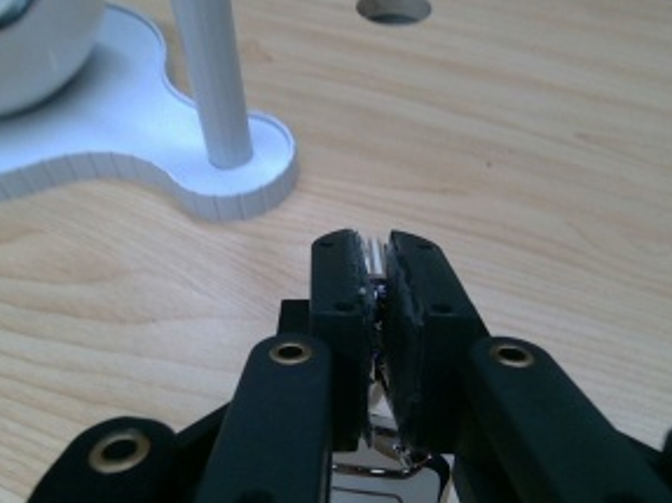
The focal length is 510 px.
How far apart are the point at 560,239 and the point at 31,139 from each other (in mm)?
242

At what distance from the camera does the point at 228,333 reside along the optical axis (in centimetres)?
18.5

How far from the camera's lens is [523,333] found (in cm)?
18.5

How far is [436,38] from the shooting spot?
12.28 inches

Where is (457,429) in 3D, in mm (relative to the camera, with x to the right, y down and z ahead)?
(19, 28, 81)

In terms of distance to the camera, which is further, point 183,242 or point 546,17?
point 546,17

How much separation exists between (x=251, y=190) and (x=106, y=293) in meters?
0.070

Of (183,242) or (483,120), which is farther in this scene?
(483,120)

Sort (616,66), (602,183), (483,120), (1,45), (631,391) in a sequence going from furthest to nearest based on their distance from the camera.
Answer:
(616,66), (483,120), (602,183), (1,45), (631,391)

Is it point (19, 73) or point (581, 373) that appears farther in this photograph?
point (19, 73)

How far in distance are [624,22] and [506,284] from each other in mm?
230

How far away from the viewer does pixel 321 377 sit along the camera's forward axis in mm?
69

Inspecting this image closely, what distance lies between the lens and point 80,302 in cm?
19.3

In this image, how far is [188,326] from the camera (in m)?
0.187

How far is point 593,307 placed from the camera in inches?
7.57

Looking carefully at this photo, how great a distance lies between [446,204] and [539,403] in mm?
168

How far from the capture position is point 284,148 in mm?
229

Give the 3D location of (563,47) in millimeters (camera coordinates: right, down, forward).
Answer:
(135, -121, 305)

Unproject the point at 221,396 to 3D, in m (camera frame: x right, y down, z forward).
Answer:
(-0.039, 0.049, 0.171)

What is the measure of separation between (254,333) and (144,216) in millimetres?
79

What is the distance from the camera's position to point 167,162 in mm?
225

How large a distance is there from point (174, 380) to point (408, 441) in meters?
0.113

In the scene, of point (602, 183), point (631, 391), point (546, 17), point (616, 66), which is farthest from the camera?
point (546, 17)
